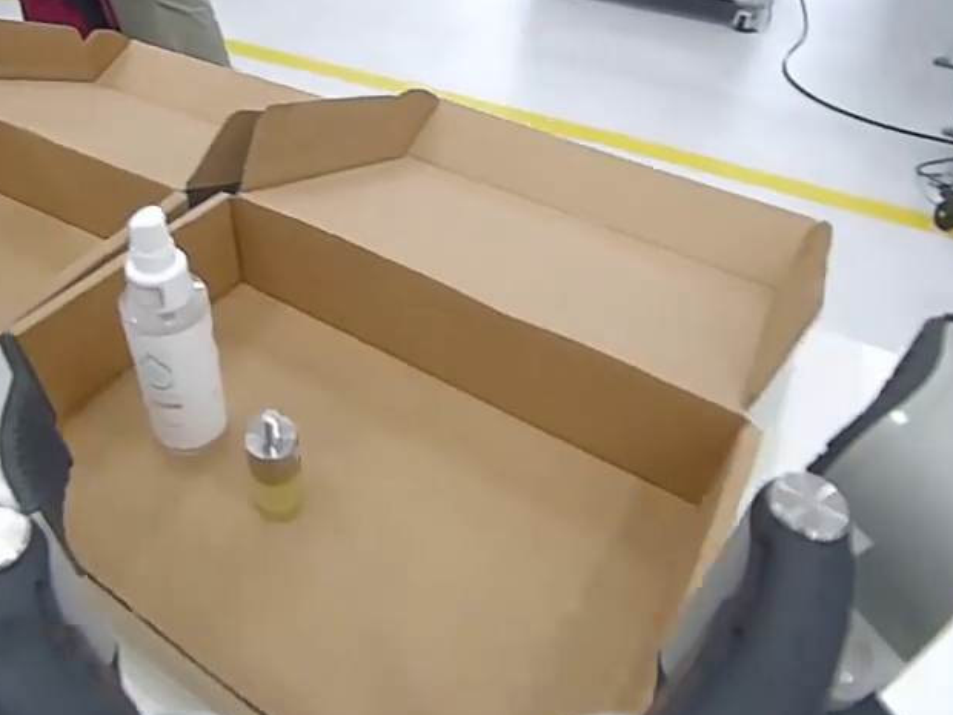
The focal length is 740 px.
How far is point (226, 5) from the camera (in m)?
2.707
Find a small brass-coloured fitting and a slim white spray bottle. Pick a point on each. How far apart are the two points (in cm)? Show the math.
Small brass-coloured fitting: at (272, 466), depth ≈ 33.8 cm
Slim white spray bottle: at (175, 362), depth ≈ 34.2 cm
Offset in the image plane ≈ 6.6 cm
Depth offset = 34.2 - 33.8 = 0.4 cm
Total distance = sqrt(offset in the image plane^2 + depth offset^2) = sqrt(6.6^2 + 0.4^2) = 6.6 cm
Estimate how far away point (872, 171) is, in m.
1.899
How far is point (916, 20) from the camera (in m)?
2.842
